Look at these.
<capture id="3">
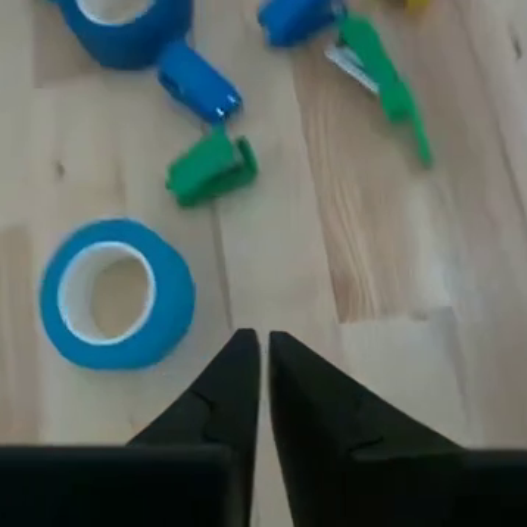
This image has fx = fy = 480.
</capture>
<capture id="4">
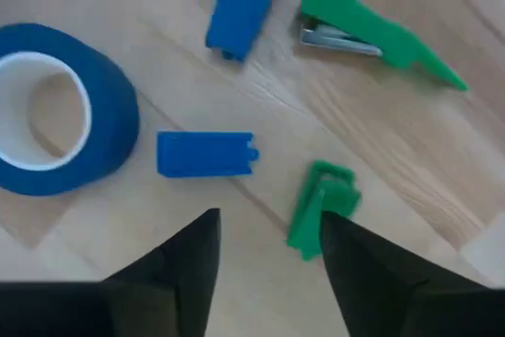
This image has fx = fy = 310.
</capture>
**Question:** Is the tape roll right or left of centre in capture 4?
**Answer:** Left.

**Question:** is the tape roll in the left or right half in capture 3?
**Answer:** Left.

